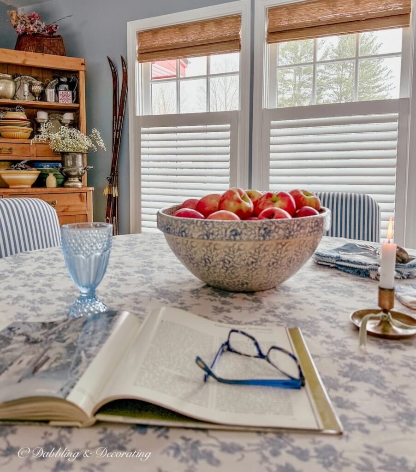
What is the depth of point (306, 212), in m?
0.888
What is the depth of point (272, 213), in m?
0.826
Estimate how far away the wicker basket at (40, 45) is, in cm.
304.7
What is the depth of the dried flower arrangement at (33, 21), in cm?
302.0
